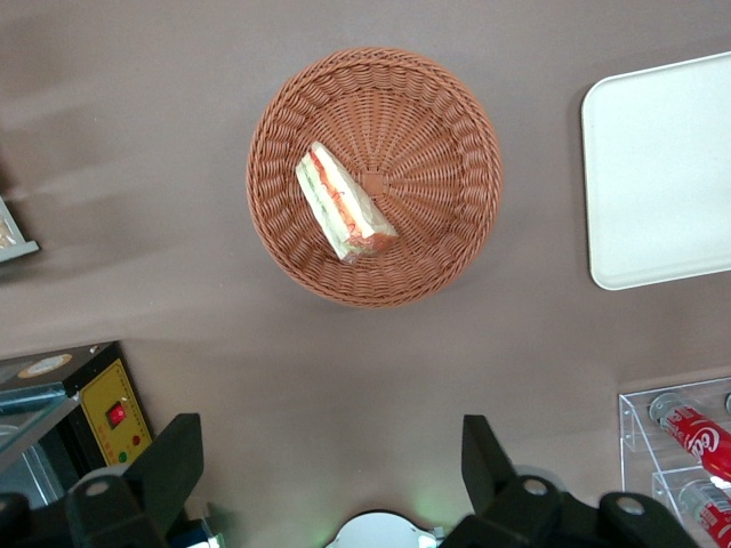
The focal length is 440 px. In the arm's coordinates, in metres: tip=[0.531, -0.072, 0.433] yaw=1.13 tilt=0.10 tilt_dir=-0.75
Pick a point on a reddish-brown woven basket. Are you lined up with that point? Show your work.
Reddish-brown woven basket: at (412, 136)
Spot straight below the gripper: (363, 253)
Error right in the picture ~ 0.056 m
Error up in the picture ~ 0.121 m
Picture right, in the arm's axes = (cos(yaw), sin(yaw)) = (cos(1.13), sin(1.13)) = (0.427, 0.904)
Picture up, in the arm's axes = (-sin(yaw), cos(yaw)) = (-0.904, 0.427)
Move = error right * picture right + error up * picture up = 0.056 * (0.427, 0.904) + 0.121 * (-0.904, 0.427) = (-0.085, 0.102) m
Goal = tip + move = (0.531, -0.072) + (-0.085, 0.102) = (0.446, 0.030) m
Distance to move = sqrt((-0.085)**2 + 0.102**2) = 0.133 m
Lined up (within 0.02 m)? 0.133 >= 0.02, so no
